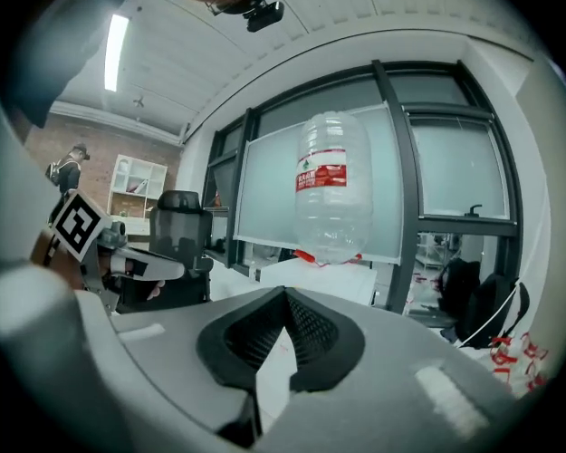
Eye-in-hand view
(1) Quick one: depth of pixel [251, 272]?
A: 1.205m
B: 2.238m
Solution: A: 1.205m
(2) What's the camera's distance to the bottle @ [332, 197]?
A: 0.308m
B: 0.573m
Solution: A: 0.308m
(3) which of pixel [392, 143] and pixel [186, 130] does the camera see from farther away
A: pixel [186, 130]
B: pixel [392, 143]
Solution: A: pixel [186, 130]
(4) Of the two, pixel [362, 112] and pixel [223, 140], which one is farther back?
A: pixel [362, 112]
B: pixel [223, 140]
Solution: B: pixel [223, 140]
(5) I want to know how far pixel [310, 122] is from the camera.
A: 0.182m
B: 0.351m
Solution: B: 0.351m
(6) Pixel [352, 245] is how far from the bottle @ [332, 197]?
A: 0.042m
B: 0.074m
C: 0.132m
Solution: C: 0.132m
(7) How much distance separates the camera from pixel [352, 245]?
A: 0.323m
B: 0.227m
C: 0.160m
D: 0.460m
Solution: A: 0.323m
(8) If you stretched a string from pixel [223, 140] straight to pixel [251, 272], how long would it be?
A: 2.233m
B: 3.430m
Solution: A: 2.233m
